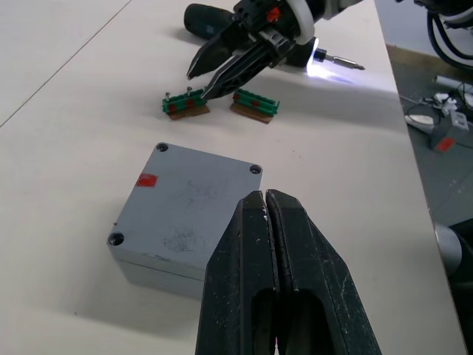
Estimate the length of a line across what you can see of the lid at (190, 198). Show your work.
True span ≈ 7.7 cm
Endpoints: (154, 268), (213, 155)
Span in pixels = sqrt((213 - 154)^2 + (268 - 155)^2) = 127 px
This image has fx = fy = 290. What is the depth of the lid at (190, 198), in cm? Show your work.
Distance = focal length * true span / span in pixels = 290 * 7.7 / 127 = 17.6 cm
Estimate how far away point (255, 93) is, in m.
0.332
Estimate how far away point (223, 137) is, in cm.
28.1
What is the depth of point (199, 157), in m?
0.186
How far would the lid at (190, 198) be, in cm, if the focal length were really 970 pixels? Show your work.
Distance = focal length * true span / span in pixels = 970 * 7.7 / 127 = 58.8 cm
